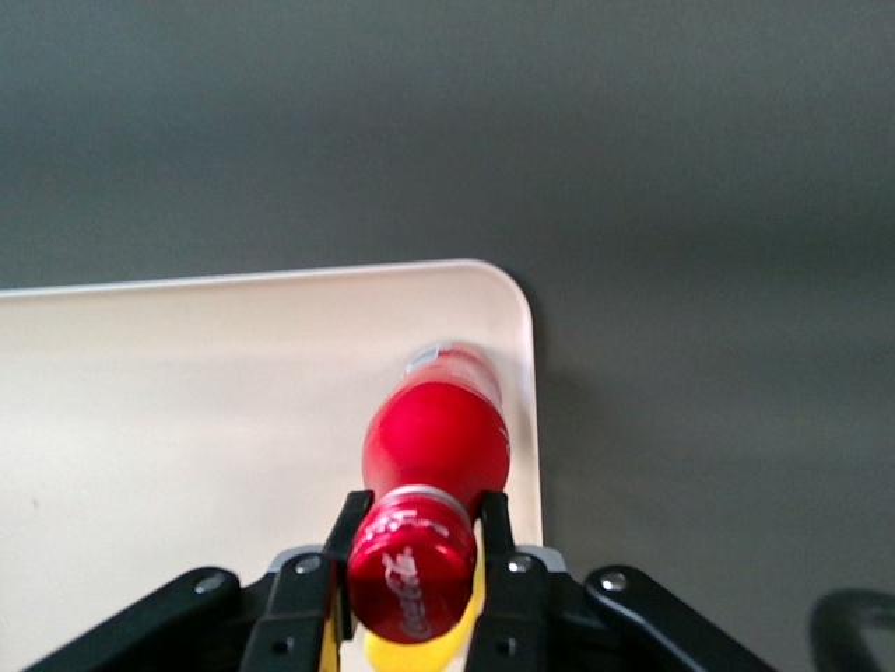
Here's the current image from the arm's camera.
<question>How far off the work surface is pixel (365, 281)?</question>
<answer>0.0 centimeters</answer>
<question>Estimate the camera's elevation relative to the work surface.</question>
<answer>28.3 centimeters</answer>
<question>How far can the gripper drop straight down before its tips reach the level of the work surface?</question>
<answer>13.4 centimeters</answer>
